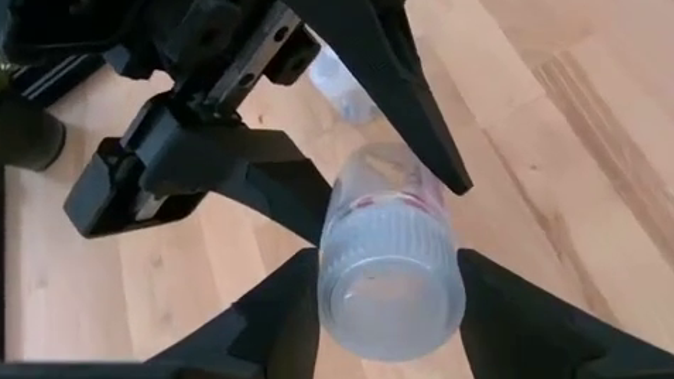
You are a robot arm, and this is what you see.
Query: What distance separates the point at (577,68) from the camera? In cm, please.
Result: 29.7 cm
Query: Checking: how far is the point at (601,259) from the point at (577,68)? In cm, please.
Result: 12.6 cm
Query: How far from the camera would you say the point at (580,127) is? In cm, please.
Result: 28.4 cm
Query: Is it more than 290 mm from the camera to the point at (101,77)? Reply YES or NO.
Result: YES
